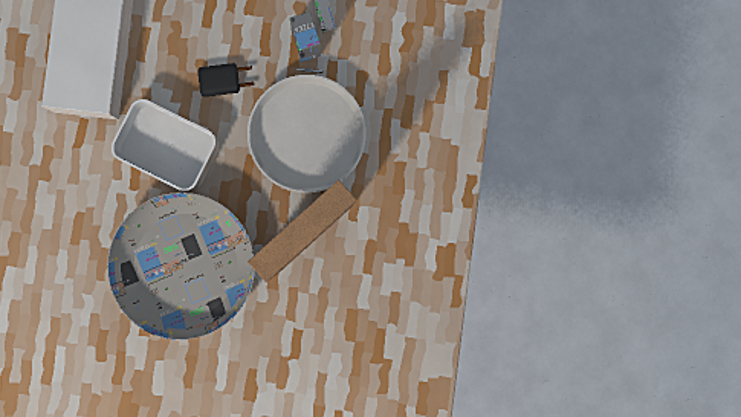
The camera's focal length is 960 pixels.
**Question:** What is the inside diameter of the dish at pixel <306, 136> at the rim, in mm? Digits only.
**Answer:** 132

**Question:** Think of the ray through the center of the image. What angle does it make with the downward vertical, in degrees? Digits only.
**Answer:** 3

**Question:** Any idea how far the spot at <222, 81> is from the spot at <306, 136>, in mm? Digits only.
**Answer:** 117

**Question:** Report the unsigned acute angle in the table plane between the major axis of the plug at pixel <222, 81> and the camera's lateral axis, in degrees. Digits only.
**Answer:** 8

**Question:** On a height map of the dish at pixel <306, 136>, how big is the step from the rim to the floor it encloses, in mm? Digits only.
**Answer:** 22

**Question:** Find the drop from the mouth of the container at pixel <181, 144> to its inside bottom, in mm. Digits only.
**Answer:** 37

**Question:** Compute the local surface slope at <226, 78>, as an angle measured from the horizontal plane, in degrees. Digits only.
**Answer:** 1

